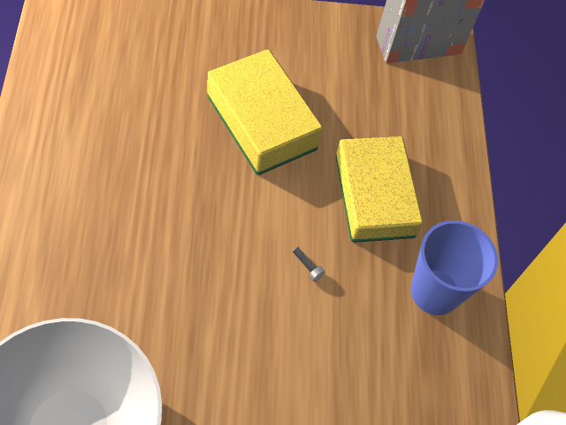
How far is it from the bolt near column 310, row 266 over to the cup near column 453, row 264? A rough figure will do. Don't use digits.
fourteen centimetres

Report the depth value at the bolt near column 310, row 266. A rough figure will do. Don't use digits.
seventy-five centimetres

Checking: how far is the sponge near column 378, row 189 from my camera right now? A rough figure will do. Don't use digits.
seventy-seven centimetres

